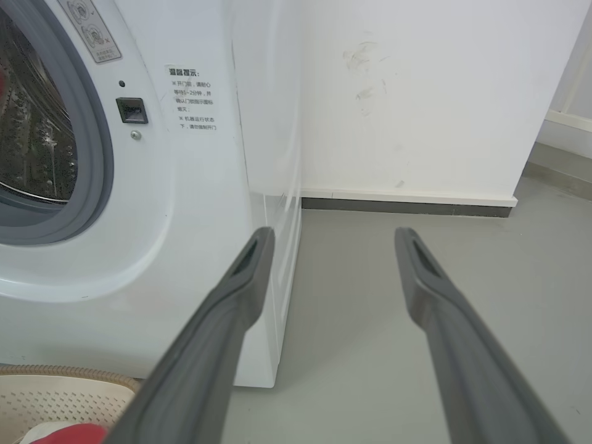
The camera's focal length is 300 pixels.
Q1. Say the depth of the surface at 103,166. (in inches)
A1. About 12.7 inches.

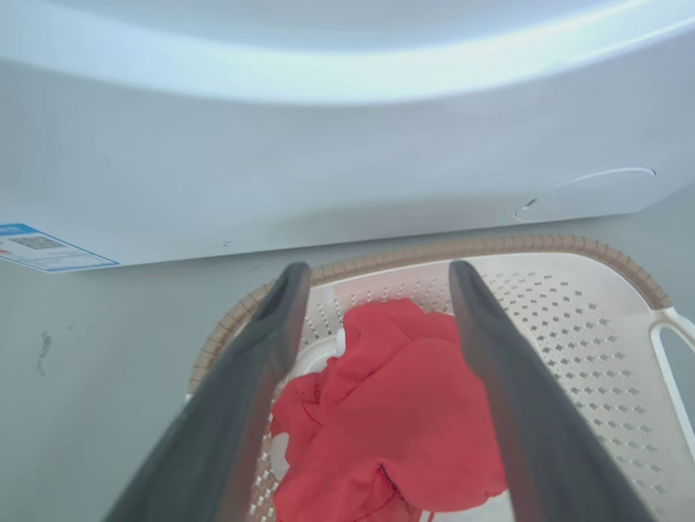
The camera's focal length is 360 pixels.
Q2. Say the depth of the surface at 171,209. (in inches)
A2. About 10.2 inches.

